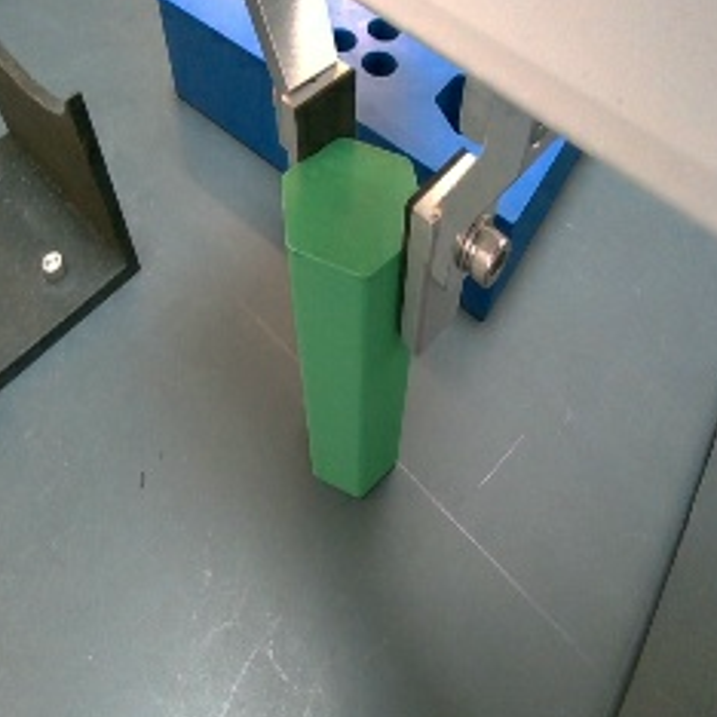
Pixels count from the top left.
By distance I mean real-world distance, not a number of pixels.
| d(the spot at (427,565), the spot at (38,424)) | 17.1 cm. |
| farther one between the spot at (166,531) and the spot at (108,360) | The spot at (108,360). |
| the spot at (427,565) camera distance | 18.6 cm. |
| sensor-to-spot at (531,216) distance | 22.8 cm. |
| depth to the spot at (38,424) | 20.3 cm. |
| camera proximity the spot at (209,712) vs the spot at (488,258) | The spot at (488,258). |
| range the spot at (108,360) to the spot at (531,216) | 20.5 cm. |
